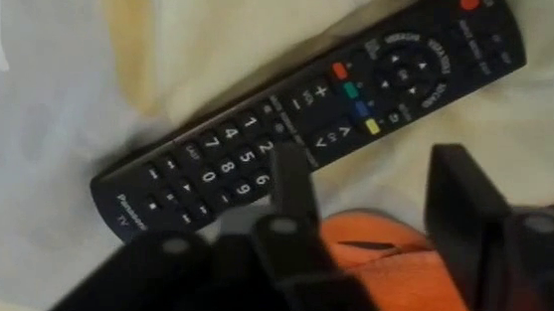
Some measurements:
the whole remote control max extent: 8.4 inches
true width of the whole remote control: 1.9 inches
